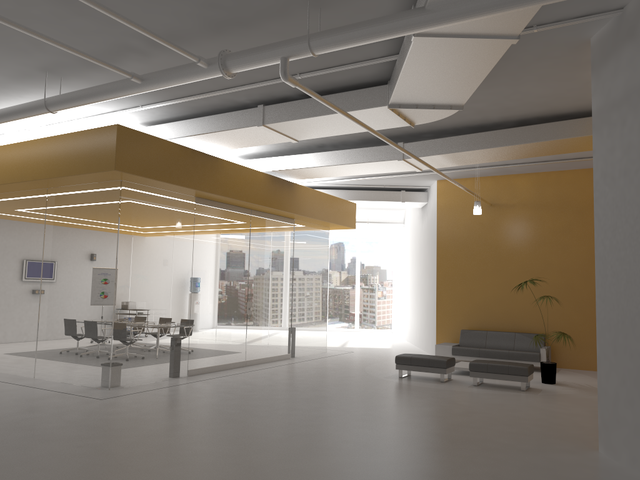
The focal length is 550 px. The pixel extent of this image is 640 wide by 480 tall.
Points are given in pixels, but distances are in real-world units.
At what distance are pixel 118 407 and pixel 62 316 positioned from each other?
2.63m

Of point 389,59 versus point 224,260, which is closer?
point 389,59

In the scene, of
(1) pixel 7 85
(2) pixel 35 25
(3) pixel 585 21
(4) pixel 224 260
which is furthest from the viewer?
(4) pixel 224 260

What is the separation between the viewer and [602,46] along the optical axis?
5957mm

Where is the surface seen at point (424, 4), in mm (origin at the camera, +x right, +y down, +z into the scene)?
(928, -2098, 4942)

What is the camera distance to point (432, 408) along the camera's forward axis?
778 centimetres

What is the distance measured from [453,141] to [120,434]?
689cm

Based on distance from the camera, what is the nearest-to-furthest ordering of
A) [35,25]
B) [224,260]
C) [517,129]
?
[35,25], [517,129], [224,260]

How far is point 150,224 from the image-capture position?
9338 mm

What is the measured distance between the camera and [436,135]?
403 inches

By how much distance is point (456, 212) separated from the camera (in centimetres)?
1393

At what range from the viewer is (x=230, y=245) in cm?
1118

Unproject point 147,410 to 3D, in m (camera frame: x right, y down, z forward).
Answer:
(-2.23, 2.22, 7.19)

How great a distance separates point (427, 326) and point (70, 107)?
10.7 meters

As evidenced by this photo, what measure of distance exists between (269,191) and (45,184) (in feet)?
13.7

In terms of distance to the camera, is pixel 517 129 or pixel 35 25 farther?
pixel 517 129

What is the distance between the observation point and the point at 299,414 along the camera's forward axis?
7.22 m

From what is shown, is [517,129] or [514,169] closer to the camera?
[517,129]

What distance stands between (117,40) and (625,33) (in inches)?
218

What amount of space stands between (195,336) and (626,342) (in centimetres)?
721

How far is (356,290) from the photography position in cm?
2200

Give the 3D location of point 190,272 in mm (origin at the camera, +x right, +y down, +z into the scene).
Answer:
(-2371, 588, 10132)

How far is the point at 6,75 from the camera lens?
7784 millimetres
